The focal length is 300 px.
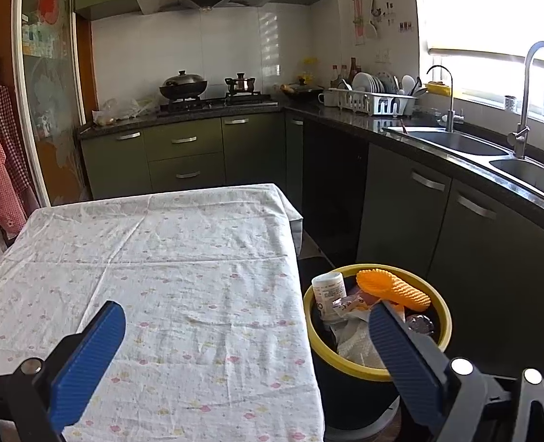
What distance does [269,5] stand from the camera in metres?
1.830

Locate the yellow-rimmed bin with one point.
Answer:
(445, 330)

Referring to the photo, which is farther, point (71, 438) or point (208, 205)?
point (208, 205)

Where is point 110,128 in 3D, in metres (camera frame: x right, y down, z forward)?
(-0.920, -0.540, 1.472)

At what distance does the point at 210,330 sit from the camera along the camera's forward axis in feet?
1.047

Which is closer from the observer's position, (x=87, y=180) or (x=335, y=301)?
(x=335, y=301)

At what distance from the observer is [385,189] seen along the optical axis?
952 millimetres

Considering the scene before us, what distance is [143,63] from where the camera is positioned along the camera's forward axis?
1.757 m

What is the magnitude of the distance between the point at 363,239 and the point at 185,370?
99.0 centimetres

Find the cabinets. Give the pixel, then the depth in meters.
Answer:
[490,243], 0.557 meters

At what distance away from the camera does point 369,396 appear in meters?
0.364

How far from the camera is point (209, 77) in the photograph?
1.939m

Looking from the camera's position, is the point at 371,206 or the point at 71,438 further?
the point at 371,206

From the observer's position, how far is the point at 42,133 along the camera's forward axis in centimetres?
101.7

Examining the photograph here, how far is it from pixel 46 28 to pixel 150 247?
144.2cm

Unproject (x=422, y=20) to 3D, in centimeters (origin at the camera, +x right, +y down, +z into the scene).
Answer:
(80.8, -102.8, 112.8)

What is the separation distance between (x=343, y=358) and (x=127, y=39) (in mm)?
2263

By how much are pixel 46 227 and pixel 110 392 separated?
0.501 metres

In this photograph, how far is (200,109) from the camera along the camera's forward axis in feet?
5.449

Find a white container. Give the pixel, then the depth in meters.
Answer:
[329,293], 0.410 meters
